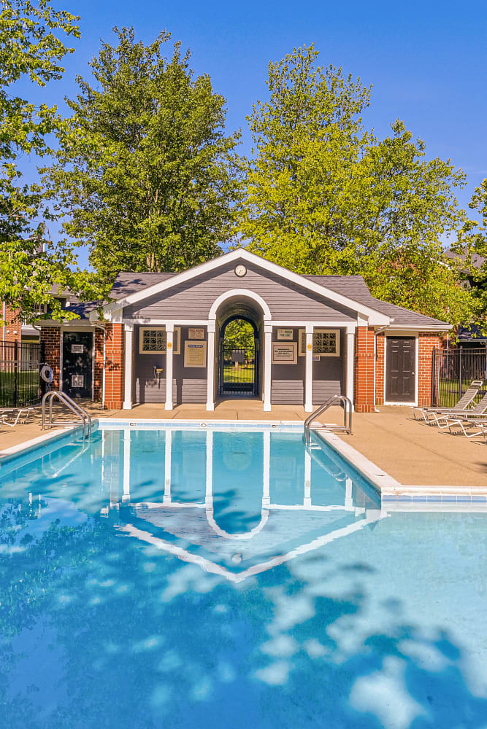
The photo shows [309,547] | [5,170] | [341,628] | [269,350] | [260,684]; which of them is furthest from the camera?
[269,350]

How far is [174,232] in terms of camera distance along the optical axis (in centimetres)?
3312

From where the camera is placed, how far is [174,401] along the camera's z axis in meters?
20.5

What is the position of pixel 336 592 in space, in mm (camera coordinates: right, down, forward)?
(879, 2146, 4898)

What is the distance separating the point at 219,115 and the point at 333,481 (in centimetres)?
3385

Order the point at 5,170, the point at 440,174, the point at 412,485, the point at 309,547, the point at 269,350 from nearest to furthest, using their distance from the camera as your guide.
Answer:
the point at 309,547
the point at 412,485
the point at 5,170
the point at 269,350
the point at 440,174

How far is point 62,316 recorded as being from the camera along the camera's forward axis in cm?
1388

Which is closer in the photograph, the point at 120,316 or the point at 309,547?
the point at 309,547

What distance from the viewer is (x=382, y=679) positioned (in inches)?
143

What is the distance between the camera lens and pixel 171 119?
3278 centimetres

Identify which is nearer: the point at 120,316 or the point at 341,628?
the point at 341,628

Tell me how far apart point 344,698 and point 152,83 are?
122 feet

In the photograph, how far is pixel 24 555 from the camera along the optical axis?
5746mm

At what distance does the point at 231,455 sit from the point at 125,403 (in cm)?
757

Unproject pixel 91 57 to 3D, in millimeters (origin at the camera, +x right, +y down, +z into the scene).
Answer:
(-10344, -20912, 35469)

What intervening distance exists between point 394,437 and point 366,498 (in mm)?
4853

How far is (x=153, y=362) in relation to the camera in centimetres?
2017

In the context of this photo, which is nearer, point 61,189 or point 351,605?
point 351,605

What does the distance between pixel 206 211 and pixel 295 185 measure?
6557mm

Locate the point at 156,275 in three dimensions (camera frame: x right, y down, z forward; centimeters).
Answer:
(-355, -366, 2130)

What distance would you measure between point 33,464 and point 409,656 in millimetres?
8044

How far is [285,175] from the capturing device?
31.0 metres

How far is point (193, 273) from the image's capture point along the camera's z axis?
18.1 m
